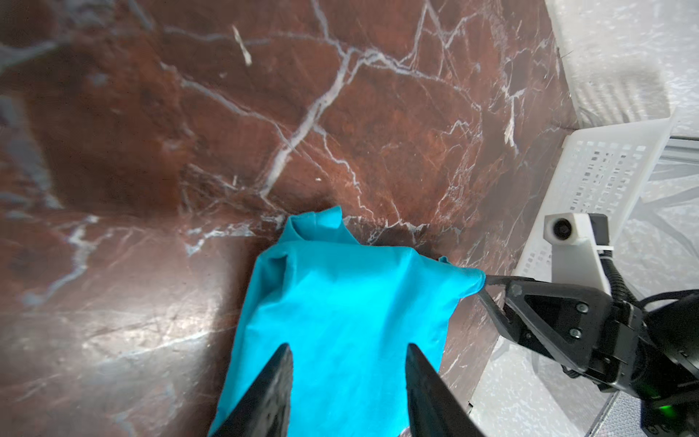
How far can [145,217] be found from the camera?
0.093 m

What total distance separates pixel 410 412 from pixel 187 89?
0.440 ft

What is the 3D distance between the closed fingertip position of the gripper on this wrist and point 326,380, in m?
0.082

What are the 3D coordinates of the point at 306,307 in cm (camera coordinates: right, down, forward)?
(-2.2, 4.4, 12.8)

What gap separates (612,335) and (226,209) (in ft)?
0.955

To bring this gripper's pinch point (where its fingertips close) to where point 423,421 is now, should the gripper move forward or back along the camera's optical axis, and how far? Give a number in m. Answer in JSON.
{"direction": "back", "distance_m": 0.020}

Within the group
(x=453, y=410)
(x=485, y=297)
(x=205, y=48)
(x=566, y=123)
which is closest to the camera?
(x=453, y=410)

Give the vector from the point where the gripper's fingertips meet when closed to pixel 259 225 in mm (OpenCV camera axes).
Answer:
(-44, -47, 30)

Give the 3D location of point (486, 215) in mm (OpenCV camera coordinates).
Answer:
(176, -2, 310)

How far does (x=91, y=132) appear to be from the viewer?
3.07 inches

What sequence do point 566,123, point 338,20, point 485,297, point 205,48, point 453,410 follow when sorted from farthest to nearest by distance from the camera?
point 566,123 > point 485,297 > point 338,20 > point 205,48 > point 453,410

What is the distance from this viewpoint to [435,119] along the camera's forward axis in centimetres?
18.3

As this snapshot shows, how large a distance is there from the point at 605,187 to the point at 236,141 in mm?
505

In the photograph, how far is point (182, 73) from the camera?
87 mm

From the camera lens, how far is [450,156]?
213 millimetres

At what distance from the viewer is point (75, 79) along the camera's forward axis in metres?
0.072

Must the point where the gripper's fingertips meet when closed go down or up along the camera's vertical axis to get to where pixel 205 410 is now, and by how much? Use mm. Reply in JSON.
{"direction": "down", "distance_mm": 52}

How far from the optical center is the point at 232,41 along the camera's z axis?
9.3 cm

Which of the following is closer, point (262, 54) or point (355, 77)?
point (262, 54)

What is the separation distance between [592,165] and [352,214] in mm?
442

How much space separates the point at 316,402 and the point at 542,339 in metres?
0.194

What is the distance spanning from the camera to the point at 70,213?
8.1 centimetres

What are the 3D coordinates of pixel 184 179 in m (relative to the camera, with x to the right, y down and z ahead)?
(-0.065, -0.014, 0.097)

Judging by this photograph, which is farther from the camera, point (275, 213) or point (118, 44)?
point (275, 213)

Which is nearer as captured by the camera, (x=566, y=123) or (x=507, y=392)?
(x=566, y=123)

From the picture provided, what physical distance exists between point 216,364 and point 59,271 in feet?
0.267

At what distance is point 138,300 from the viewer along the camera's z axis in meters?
0.101
